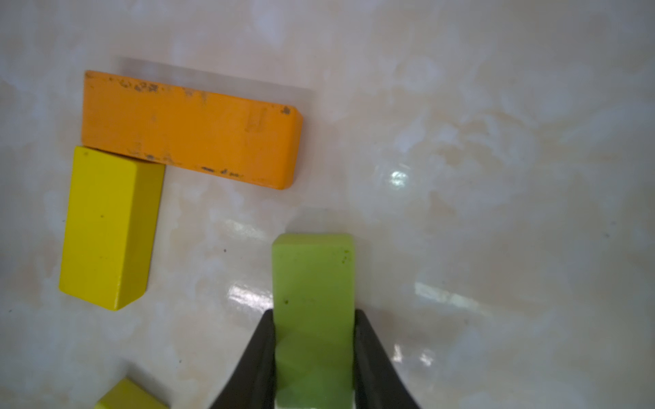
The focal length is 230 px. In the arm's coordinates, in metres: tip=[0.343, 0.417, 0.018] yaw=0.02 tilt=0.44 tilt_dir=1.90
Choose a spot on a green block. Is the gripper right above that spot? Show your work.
Green block: at (314, 275)
Spot straight below the gripper: (322, 329)
Gap right in the picture ≈ -0.001 m
Gap up in the picture ≈ 0.026 m
Picture right, in the arm's axes = (cos(yaw), sin(yaw)) = (cos(0.02), sin(0.02)) = (1.000, 0.020)
Picture up, in the arm's axes = (-sin(yaw), cos(yaw)) = (-0.020, 1.000)
Move = gap right × picture right + gap up × picture up = -0.001 × (1.000, 0.020) + 0.026 × (-0.020, 1.000) = (-0.002, 0.026) m
New position = tip + move = (0.343, 0.417) + (-0.002, 0.026) = (0.341, 0.443) m
Length of the move = √((-0.002)² + 0.026²) = 0.026 m
Lined up (within 0.02 m)? 0.026 ≥ 0.02, so no
